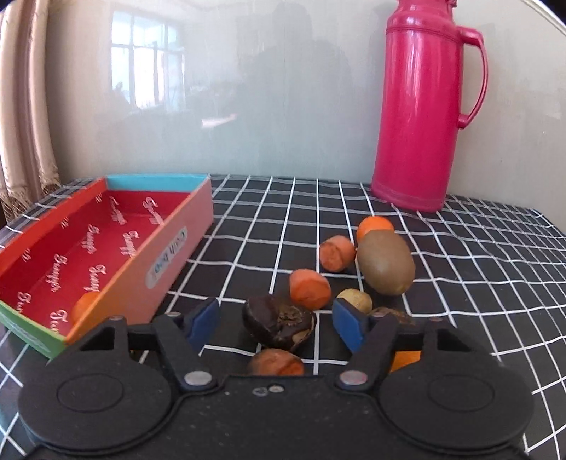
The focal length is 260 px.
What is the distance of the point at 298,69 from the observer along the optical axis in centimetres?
38.8

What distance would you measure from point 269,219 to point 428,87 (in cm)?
28.9

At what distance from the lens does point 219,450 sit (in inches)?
1.39

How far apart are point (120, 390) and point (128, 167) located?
0.594 meters

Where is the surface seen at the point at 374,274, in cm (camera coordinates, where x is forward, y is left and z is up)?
(19.7, -7.6, -2.7)

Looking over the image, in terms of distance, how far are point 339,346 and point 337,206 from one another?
0.228m

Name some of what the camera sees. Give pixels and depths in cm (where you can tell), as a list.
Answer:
- box (117,241): 26.7 cm
- tall pink thermos (421,106): 29.3 cm
- kiwi (386,262): 19.4 cm
- dark brown fruit (279,323): 14.8 cm
- small yellow fruit (357,299)

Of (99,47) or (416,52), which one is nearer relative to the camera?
(416,52)

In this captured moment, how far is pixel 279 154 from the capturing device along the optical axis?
0.471m

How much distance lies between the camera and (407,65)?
27.5cm

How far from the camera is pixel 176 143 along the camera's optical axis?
1.575ft

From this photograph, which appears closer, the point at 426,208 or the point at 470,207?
the point at 426,208

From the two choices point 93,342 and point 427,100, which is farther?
point 427,100

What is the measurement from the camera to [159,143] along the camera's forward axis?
1.585 feet

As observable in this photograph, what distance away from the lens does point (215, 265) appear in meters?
0.243

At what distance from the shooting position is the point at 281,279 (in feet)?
0.745

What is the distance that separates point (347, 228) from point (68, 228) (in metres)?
0.338

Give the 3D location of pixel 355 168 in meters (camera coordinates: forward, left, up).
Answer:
(0.463, -0.144, 0.132)
